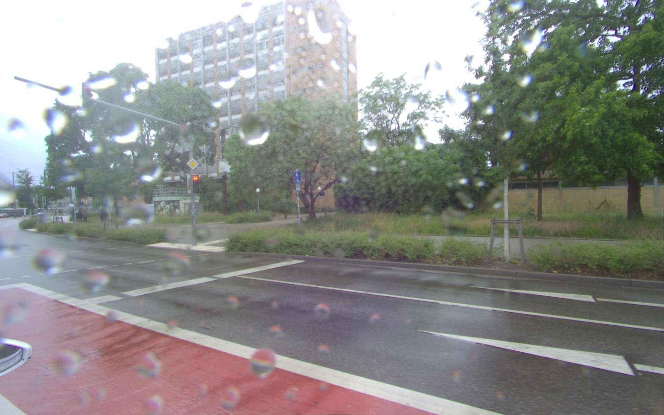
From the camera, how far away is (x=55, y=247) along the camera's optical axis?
16037 millimetres

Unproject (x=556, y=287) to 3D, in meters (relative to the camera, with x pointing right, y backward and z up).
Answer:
(4.88, -7.41, -1.55)

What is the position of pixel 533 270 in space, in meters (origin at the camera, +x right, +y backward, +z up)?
(4.70, -7.95, -1.28)

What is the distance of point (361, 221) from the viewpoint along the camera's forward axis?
19.0 m

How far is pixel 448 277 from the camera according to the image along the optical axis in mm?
8709

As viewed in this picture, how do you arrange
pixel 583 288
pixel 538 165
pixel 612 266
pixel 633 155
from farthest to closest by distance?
pixel 538 165
pixel 633 155
pixel 612 266
pixel 583 288

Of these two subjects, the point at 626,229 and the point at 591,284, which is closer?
the point at 591,284

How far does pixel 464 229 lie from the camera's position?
15.3 meters

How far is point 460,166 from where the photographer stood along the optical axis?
26.1 meters

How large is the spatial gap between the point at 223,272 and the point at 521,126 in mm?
8109

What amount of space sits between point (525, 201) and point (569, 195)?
9.02 ft

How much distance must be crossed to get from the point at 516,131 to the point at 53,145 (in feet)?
180

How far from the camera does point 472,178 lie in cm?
2588

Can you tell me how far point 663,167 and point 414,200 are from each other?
12094 millimetres

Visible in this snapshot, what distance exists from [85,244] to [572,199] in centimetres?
3034

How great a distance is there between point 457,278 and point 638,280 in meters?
3.49

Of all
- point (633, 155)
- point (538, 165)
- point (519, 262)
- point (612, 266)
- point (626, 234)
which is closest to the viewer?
point (612, 266)

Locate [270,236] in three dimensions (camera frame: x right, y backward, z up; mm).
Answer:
(-2267, -12410, -786)

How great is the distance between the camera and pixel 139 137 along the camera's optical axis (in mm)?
51783

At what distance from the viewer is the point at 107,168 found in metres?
20.4

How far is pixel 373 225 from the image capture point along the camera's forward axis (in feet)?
58.2

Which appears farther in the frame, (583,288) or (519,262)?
(519,262)

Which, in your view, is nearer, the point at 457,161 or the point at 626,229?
the point at 626,229
